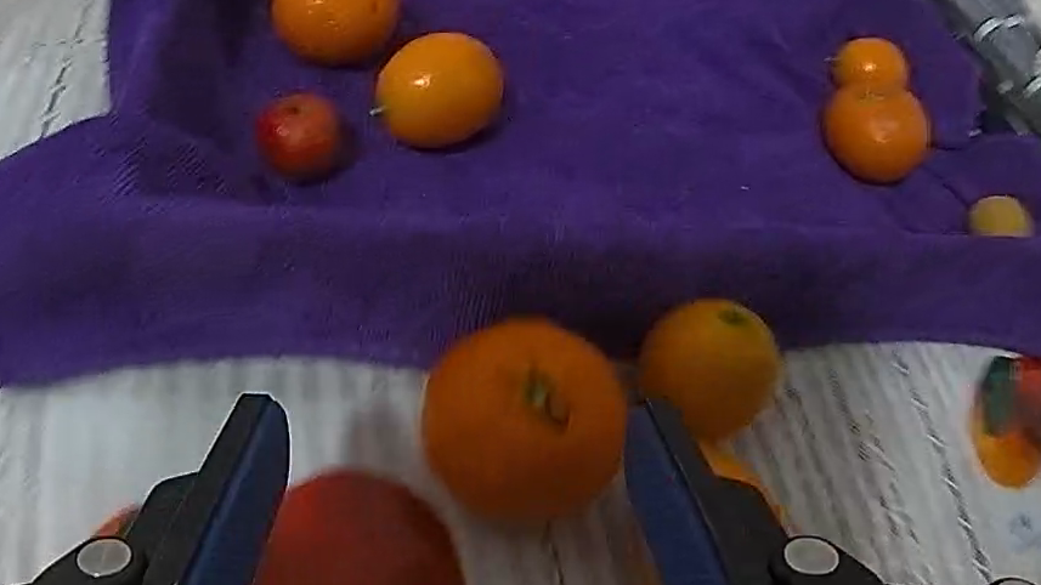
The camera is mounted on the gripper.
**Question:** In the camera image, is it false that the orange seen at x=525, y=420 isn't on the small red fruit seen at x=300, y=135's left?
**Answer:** No.

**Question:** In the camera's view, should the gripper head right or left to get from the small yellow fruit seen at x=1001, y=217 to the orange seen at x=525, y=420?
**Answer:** Left.

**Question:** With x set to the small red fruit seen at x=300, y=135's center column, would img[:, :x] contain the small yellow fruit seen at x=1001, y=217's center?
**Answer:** No.

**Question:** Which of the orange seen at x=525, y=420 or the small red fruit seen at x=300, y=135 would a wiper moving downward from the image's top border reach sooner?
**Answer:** The small red fruit.

